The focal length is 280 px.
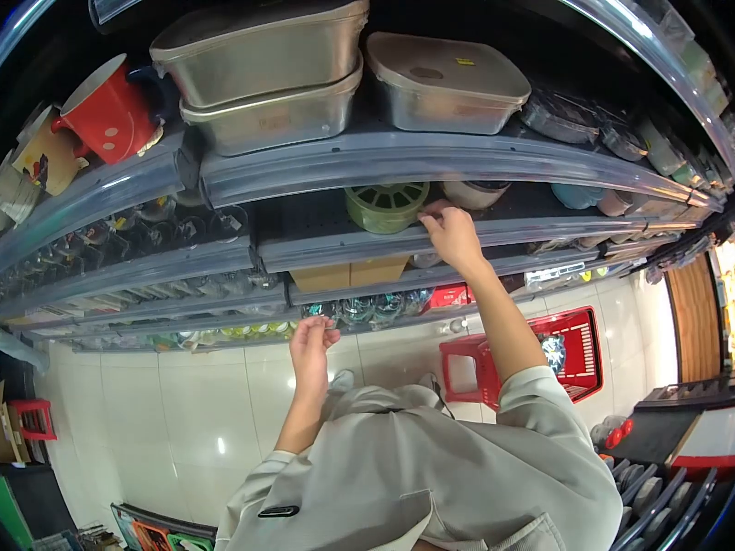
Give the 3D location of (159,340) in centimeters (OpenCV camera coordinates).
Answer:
(-94.9, 29.9, 101.3)

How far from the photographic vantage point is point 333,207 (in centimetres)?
52.0

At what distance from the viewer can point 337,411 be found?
0.48 meters

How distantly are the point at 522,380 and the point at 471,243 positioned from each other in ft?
0.70

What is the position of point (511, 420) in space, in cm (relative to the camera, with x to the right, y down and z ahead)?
(21.4, 21.2, 33.7)

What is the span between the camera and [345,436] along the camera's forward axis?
331mm

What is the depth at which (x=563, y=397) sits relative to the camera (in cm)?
28.8

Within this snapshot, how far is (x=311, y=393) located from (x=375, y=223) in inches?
12.07

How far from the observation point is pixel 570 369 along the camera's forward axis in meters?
0.82

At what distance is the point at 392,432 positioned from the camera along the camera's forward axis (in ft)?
1.07

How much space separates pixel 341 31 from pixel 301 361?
41.3 centimetres

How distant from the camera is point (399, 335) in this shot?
1382 mm

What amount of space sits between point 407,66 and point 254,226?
14.85 inches

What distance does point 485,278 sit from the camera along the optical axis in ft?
1.24

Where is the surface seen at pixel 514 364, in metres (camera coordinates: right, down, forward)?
(0.213, 0.128, 0.352)

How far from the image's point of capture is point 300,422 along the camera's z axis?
37.3cm
